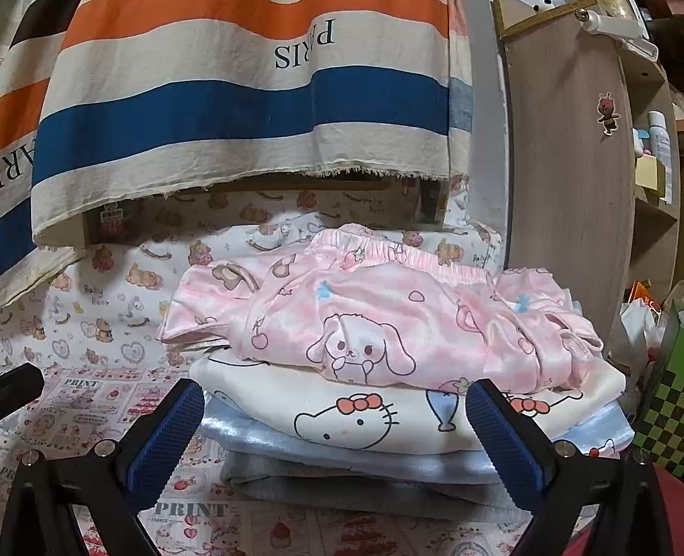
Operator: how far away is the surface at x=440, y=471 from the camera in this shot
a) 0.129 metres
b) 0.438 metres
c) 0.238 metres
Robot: a
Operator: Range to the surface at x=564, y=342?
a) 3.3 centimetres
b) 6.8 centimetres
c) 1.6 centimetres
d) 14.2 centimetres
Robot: d
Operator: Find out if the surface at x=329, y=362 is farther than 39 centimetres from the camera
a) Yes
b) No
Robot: b
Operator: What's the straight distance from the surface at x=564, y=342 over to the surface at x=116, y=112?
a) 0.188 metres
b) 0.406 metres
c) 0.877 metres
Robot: b
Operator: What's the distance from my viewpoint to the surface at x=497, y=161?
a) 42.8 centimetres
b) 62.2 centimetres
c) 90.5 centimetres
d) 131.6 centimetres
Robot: a
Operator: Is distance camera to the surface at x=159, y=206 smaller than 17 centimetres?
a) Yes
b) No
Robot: b
